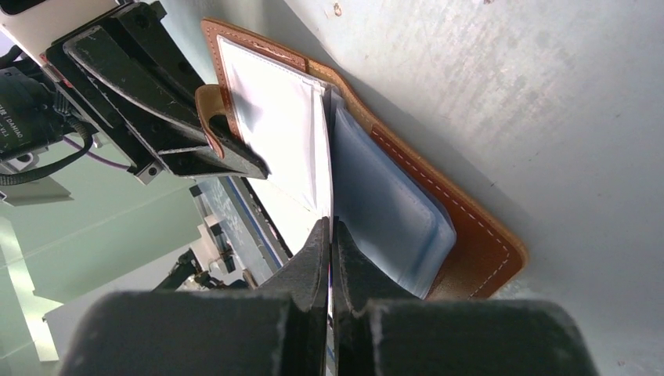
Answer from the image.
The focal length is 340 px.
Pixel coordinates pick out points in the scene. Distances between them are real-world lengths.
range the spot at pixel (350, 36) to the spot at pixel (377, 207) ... 6.2 cm
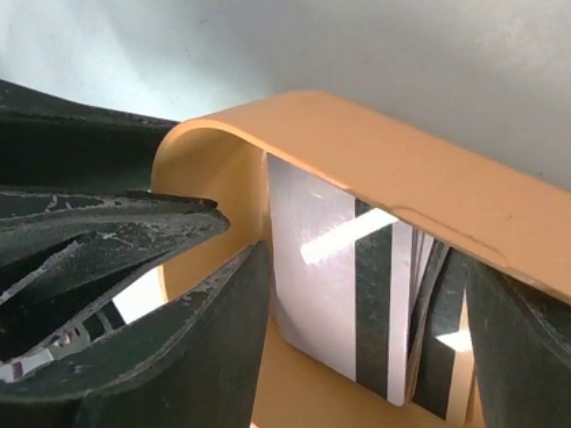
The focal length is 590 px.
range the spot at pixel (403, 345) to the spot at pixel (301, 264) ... 4.1 cm
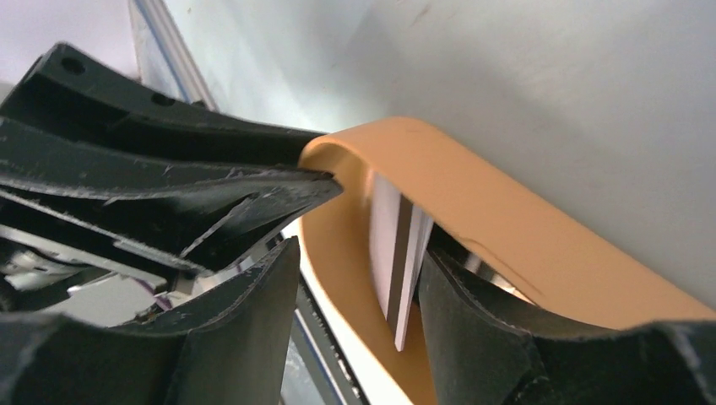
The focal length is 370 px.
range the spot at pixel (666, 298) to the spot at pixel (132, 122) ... 19.3 cm
